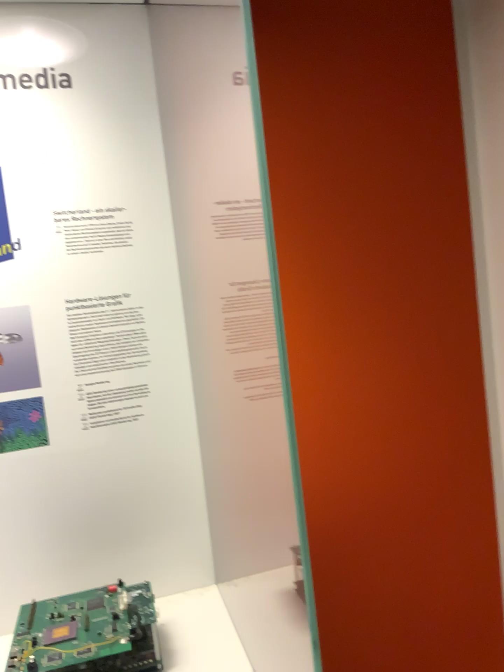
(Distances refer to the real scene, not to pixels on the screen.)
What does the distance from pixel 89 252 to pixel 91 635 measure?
54 cm

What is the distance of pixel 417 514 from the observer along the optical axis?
1235 millimetres

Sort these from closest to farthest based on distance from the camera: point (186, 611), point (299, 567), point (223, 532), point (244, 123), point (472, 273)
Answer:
point (244, 123)
point (223, 532)
point (186, 611)
point (299, 567)
point (472, 273)

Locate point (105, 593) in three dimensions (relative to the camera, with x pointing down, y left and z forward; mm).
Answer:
(398, 219, 836)

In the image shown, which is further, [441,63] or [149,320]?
[441,63]

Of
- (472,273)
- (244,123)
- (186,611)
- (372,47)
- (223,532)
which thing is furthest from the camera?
(472,273)

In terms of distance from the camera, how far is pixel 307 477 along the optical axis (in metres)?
1.15

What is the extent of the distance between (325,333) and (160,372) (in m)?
0.49

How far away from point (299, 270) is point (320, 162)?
0.22 m

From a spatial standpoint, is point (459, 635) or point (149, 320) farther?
point (459, 635)

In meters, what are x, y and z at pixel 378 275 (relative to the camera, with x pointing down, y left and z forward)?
(-0.11, -0.27, 1.18)

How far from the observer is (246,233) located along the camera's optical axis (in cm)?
69

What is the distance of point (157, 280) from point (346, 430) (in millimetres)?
616

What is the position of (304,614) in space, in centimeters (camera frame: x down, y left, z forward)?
(49, -9, 95)

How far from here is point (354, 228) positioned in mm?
1158

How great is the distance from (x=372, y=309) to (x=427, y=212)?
9.9 inches

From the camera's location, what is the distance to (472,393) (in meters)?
1.27

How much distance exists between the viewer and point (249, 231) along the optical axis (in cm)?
69

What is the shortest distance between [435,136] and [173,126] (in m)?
0.69

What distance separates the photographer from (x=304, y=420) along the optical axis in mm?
1147

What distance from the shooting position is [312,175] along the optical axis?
44.3 inches

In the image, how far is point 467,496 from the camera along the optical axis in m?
1.27

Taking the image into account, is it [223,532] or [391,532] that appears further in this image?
[391,532]
